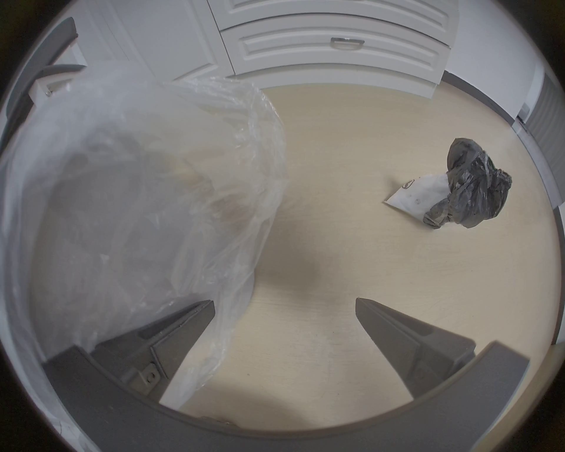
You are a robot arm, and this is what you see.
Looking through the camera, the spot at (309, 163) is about 29.2 centimeters away.
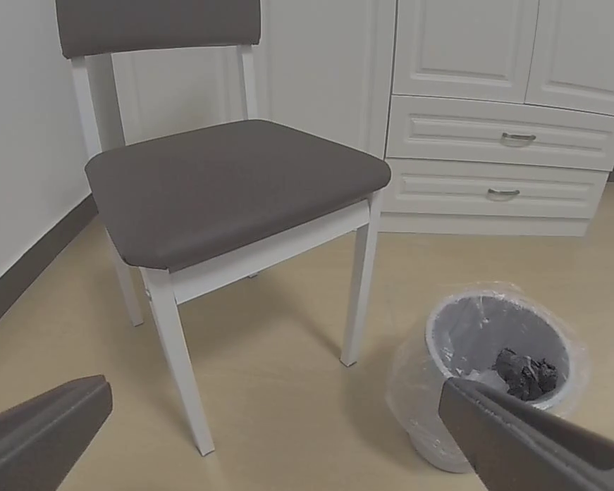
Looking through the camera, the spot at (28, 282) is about 88.0 centimeters away.
